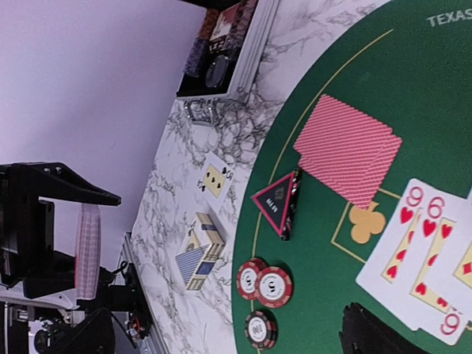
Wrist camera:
the dark triangular marker near (275, 201) horizontal side vs hand - right
TCP approach offset of the dark triangular marker near (275, 201) - 17 centimeters
